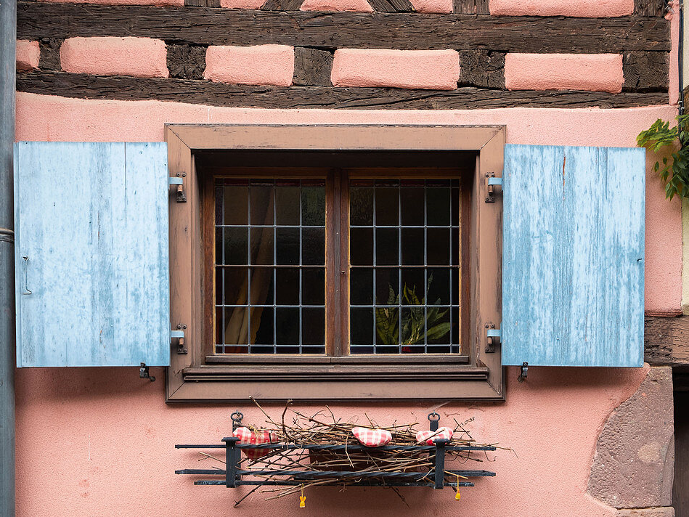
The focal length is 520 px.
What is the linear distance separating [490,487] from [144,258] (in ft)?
6.71

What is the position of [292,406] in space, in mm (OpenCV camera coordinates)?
(-260, 741, 2594)

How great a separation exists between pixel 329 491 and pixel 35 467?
1464mm

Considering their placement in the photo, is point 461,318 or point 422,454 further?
point 461,318

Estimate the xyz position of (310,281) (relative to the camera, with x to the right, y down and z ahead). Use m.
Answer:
(-0.19, 0.12, 2.79)

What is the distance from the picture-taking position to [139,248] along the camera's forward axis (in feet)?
7.95

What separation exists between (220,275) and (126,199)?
24.8 inches

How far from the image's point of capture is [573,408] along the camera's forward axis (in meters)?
2.67

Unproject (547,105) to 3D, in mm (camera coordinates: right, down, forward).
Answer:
(1044, -790, 2725)

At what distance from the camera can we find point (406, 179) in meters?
2.85

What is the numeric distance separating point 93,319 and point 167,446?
0.73 m

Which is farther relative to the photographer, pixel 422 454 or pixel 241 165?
pixel 241 165

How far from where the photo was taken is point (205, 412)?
101 inches

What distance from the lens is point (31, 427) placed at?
2504mm

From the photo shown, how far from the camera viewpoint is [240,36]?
264 centimetres

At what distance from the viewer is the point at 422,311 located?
282cm

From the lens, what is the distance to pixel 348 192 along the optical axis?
280 centimetres

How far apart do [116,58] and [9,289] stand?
1.26 metres

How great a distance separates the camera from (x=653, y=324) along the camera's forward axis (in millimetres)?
2731

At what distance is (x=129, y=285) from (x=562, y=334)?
6.85 feet
